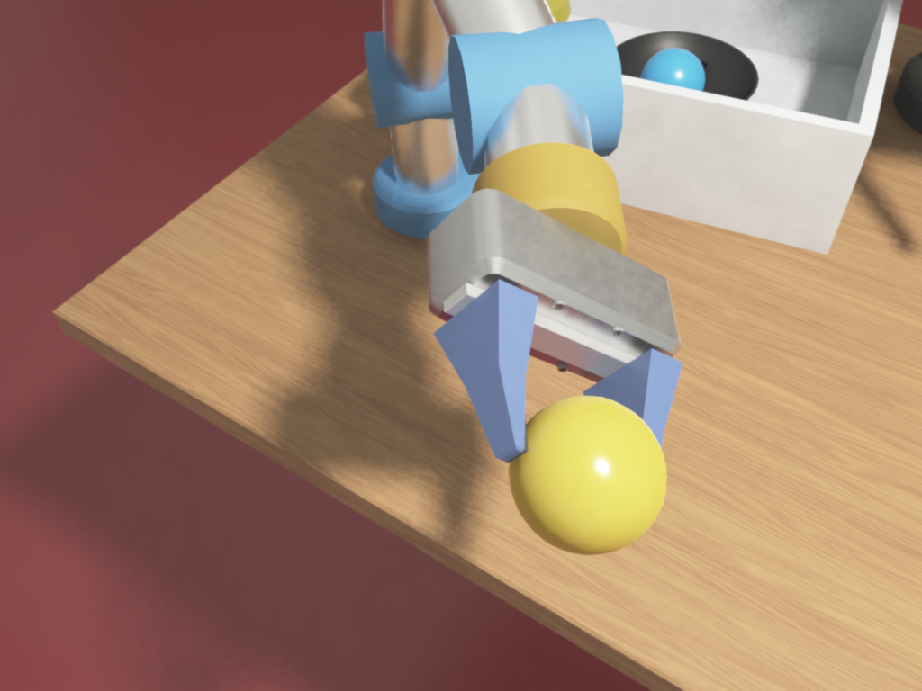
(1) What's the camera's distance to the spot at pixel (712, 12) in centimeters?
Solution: 95.3
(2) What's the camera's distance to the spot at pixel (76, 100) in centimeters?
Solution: 250.9
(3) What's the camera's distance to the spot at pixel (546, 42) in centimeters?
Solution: 45.3
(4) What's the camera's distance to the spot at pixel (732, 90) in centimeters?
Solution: 89.7
